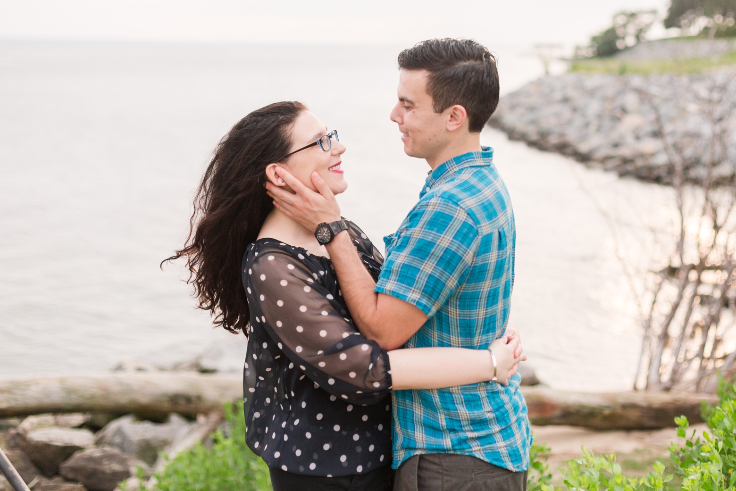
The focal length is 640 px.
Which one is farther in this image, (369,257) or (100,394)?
(100,394)

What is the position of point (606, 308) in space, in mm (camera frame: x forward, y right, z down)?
(8625, 3186, 846)

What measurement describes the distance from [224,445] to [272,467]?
2.09 meters

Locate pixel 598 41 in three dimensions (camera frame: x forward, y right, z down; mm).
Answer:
(42906, 15377, -13571)

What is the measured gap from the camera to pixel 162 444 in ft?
17.2

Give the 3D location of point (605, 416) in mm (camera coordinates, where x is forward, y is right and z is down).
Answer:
(4652, 1715, 1236)

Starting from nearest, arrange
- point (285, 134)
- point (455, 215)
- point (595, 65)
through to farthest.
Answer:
point (455, 215) < point (285, 134) < point (595, 65)

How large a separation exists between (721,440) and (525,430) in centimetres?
90

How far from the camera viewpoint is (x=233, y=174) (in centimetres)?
214

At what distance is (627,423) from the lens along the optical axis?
4664 mm

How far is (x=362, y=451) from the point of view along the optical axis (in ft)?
6.66

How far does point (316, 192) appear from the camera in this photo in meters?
2.07

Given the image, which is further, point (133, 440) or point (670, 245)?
point (670, 245)

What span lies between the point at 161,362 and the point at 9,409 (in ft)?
9.30

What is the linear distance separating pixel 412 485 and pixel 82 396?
4066 mm

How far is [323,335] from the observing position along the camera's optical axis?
184 centimetres

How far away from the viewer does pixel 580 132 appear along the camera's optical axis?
70.7 feet

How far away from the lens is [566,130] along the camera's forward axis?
2238cm

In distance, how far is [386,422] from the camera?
2111 mm

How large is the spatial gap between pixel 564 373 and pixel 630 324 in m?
1.64

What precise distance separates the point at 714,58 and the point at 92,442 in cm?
736

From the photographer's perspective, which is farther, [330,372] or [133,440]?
[133,440]

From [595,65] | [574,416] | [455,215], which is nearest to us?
[455,215]
